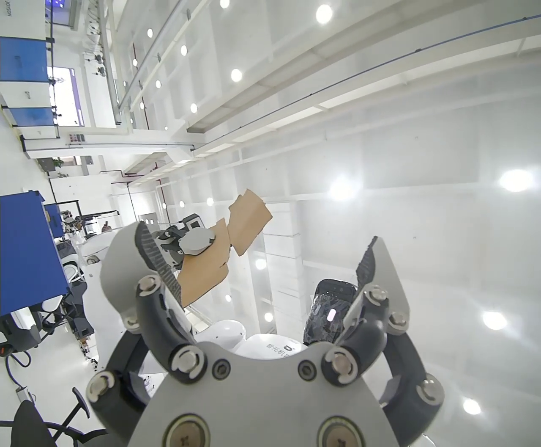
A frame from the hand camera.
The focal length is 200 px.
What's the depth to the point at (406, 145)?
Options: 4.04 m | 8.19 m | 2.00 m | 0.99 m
4.04 m
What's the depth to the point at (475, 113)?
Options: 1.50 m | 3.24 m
3.24 m
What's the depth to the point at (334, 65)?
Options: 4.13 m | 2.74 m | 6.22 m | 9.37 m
4.13 m
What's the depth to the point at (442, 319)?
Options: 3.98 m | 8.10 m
3.98 m
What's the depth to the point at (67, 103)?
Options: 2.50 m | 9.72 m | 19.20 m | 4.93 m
4.93 m
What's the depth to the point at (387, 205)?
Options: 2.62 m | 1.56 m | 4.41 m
4.41 m
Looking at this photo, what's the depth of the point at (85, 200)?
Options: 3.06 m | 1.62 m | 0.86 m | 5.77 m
5.77 m
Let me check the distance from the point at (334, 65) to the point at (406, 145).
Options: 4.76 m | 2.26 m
2.26 m
